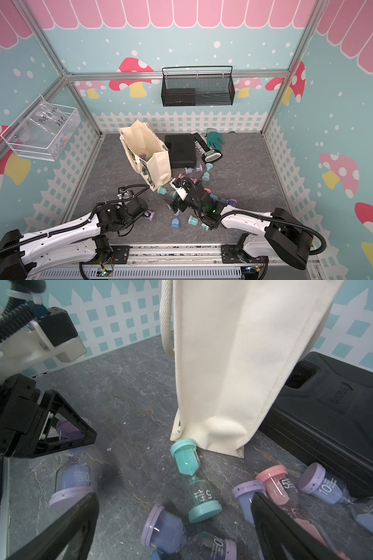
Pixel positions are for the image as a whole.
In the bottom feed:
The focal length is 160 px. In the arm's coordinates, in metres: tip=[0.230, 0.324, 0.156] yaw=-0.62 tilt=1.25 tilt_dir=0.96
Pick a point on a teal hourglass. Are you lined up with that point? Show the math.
Teal hourglass: at (193, 481)
Going straight down, the gripper lands at: (179, 541)
Error right in the picture ≈ 0.021 m
Error up in the picture ≈ 0.063 m
Picture right, in the arm's axes = (cos(yaw), sin(yaw)) = (cos(-0.62), sin(-0.62)) = (0.814, -0.581)
Picture up, in the arm's axes = (-sin(yaw), cos(yaw)) = (0.581, 0.814)
Move = error right * picture right + error up * picture up = 0.021 * (0.814, -0.581) + 0.063 * (0.581, 0.814) = (0.054, 0.039) m
Goal = tip + move = (0.230, 0.324) + (0.054, 0.039) = (0.284, 0.363) m
Length of the move = sqrt(0.054^2 + 0.039^2) = 0.067 m
Lined up (within 0.02 m)? 0.067 >= 0.02, so no
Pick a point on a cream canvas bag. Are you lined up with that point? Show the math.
Cream canvas bag: at (233, 364)
Going straight down, the gripper lands at: (179, 541)
Error right in the picture ≈ 0.067 m
Error up in the picture ≈ 0.137 m
Picture right, in the arm's axes = (cos(yaw), sin(yaw)) = (cos(-0.62), sin(-0.62)) = (0.814, -0.581)
Picture up, in the arm's axes = (-sin(yaw), cos(yaw)) = (0.581, 0.814)
Move = error right * picture right + error up * picture up = 0.067 * (0.814, -0.581) + 0.137 * (0.581, 0.814) = (0.134, 0.073) m
Goal = tip + move = (0.230, 0.324) + (0.134, 0.073) = (0.364, 0.397) m
Length of the move = sqrt(0.134^2 + 0.073^2) = 0.153 m
Lined up (within 0.02 m)? 0.153 >= 0.02, so no
